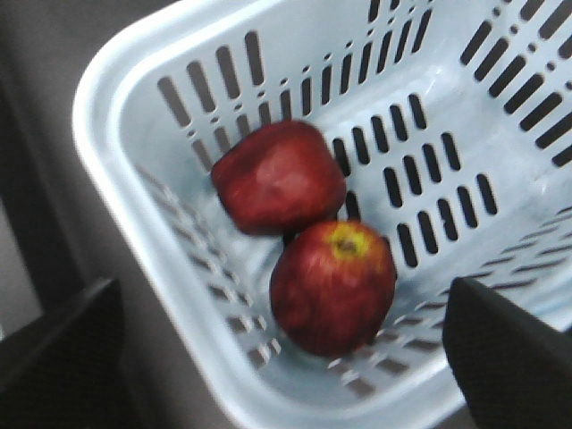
Query: For my lab report, what is the width of the dark apple at <279, 182>? Tell me briefly.
Result: Around 7.7 cm, I'd say.
Query: From where this photo was taken, how far away is the dark apple at <279, 182>? Tell me briefly.
Result: Roughly 26.7 cm.
Query: Can you tell how far the basket is from the camera? Tell me briefly.
Result: 35.6 cm, roughly.
